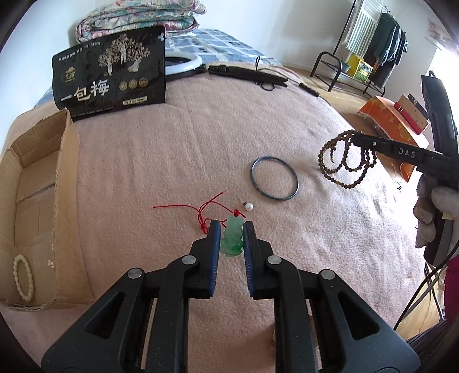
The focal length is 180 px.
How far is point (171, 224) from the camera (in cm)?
17.4
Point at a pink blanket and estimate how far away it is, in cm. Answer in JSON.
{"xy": [200, 138], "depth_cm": 25.1}
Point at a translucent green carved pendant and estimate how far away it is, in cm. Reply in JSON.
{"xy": [233, 240], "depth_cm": 11.5}
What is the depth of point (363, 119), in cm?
123.5
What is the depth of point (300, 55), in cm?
155.3
